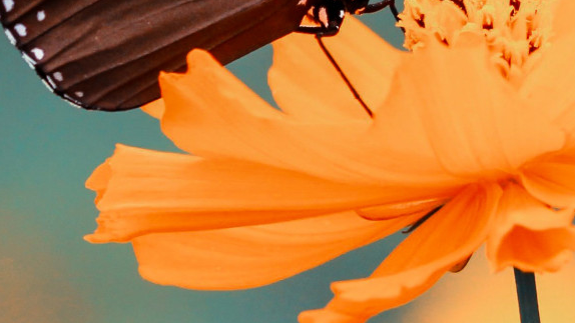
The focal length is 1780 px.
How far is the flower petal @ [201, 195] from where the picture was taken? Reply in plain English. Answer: 125 mm, roughly.
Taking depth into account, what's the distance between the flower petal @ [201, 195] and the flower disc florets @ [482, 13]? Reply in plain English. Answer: Looks like 33 mm.
